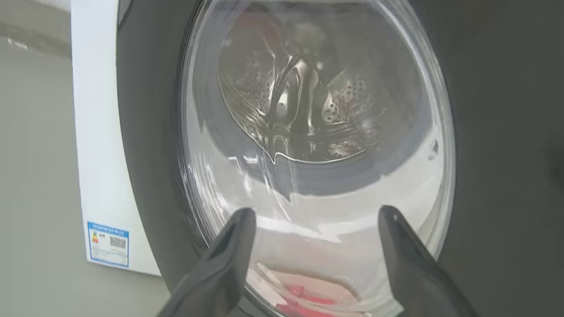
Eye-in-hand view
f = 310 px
the depth at point column 101, row 40? I need it in inches. Reply in plain English.
Answer:
Point column 101, row 40 lies at roughly 15.4 inches from the camera.
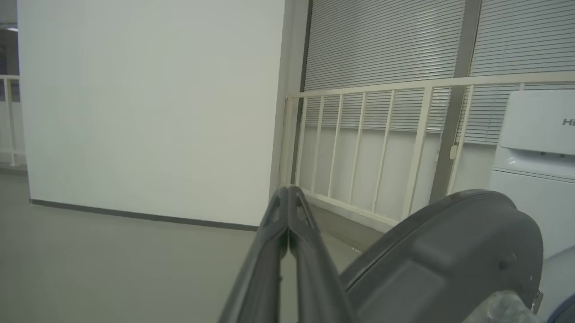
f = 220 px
the depth at point column 527, row 102? I need it in inches. Reply in plain English.
Answer:
Point column 527, row 102 lies at roughly 13.3 inches from the camera.
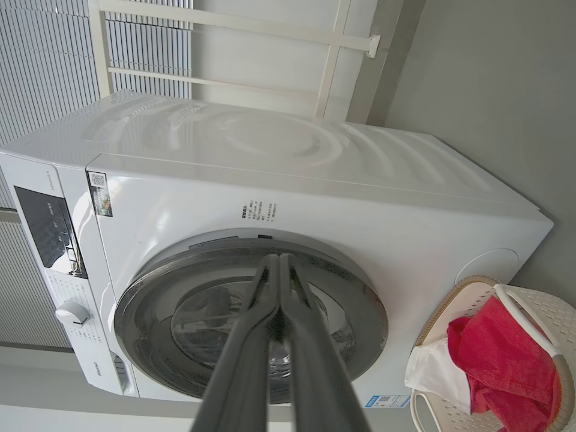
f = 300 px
the depth at point column 462, row 286? I need it in inches. Reply in plain English.
Answer:
Point column 462, row 286 lies at roughly 19.5 inches from the camera.
